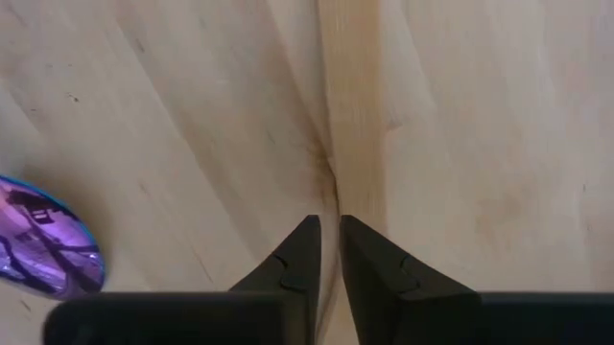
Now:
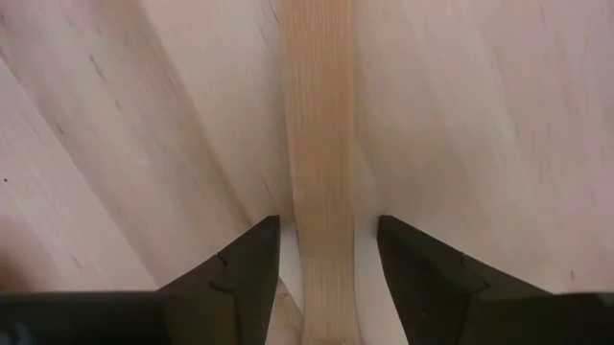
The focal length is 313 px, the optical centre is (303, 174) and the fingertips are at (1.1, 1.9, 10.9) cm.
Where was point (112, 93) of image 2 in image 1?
[199, 11]
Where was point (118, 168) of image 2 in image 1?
[200, 86]
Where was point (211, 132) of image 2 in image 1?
[289, 47]
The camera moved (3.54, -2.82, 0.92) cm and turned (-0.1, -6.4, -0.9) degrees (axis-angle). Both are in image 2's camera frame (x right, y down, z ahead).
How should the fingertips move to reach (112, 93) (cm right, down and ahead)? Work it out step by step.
In image 1: (199, 11)
Lens distortion: small
Without the rotation = (199, 11) rotated by (0.1, 6.4, 0.9) degrees = (239, 14)
Parallax in x = 239 - 112 = 127 px
Pixels from centre = 239 - 303 = -64 px
Depth = (focal length * move right - pixels from centre * move ahead) / parallax = (313 * 3.54 - (-64) * 0.92) / 127 = (1108.02 - (-58.88)) / 127 = 1166.9 / 127 = 9.2 cm
Right of the camera = (x - centre x) * depth / focal length = (112 - 303) * 9.2 / 313 = -5.6 cm
Down from the camera = (y - centre y) * depth / focal length = (93 - 174) * 9.2 / 313 = -2.4 cm
Offset = (right, down, depth) - fingertips = (-5.6, -2.4, 9.2) - (1.1, 1.9, 10.9) = (-6.7, -4.3, -1.7) cm
Would closing now pinch that exact spot? no
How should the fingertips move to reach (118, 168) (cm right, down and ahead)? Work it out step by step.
In image 1: (200, 86)
Lens distortion: small
Without the rotation = (200, 86) rotated by (0.1, 6.4, 0.9) degrees = (239, 87)
Parallax in x = 239 - 118 = 121 px
Pixels from centre = 239 - 303 = -64 px
Depth = (focal length * move right - pixels from centre * move ahead) / parallax = (313 * 3.54 - (-64) * 0.92) / 121 = (1108.02 - (-58.88)) / 121 = 1166.9 / 121 = 9.6 cm
Right of the camera = (x - centre x) * depth / focal length = (118 - 303) * 9.6 / 313 = -5.7 cm
Down from the camera = (y - centre y) * depth / focal length = (168 - 174) * 9.6 / 313 = -0.2 cm
Offset = (right, down, depth) - fingertips = (-5.7, -0.2, 9.6) - (1.1, 1.9, 10.9) = (-6.8, -2.1, -1.3) cm
Would closing now pinch that exact spot? no
